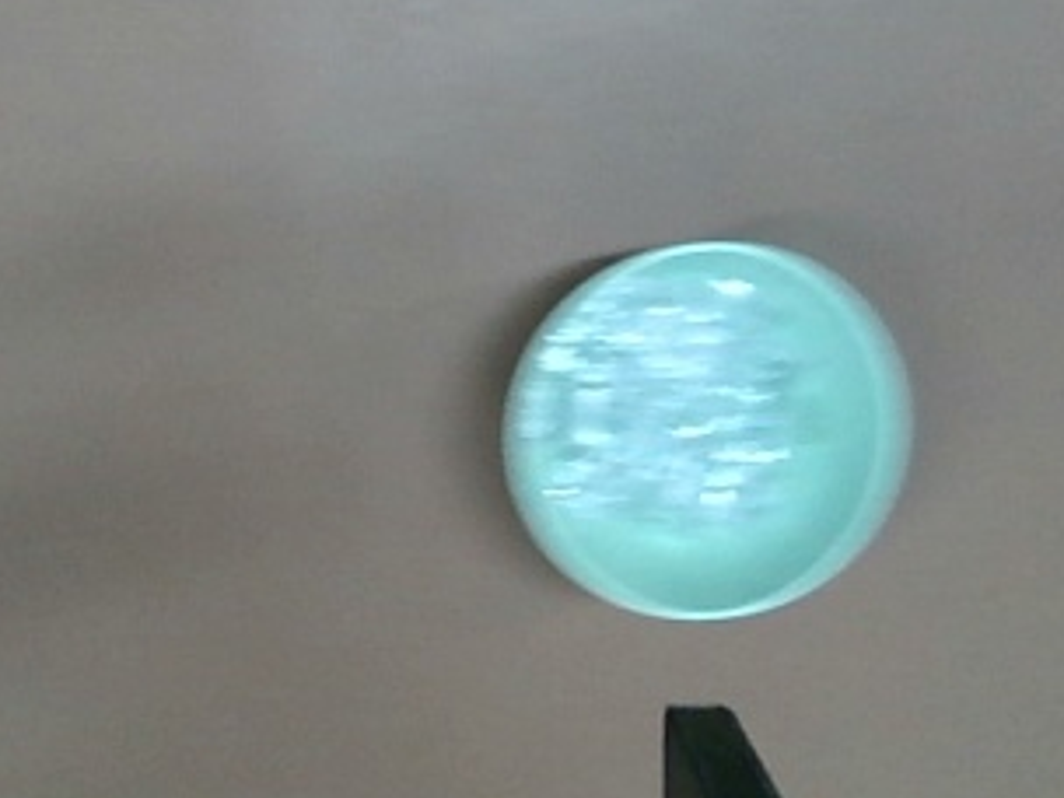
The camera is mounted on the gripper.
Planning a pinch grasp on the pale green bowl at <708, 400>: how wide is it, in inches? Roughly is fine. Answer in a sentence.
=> The width across the pale green bowl at <708, 400> works out to 6 inches.
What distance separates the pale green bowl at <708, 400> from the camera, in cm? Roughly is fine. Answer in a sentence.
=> Seen from the camera, the pale green bowl at <708, 400> lies at a depth of 50 centimetres.
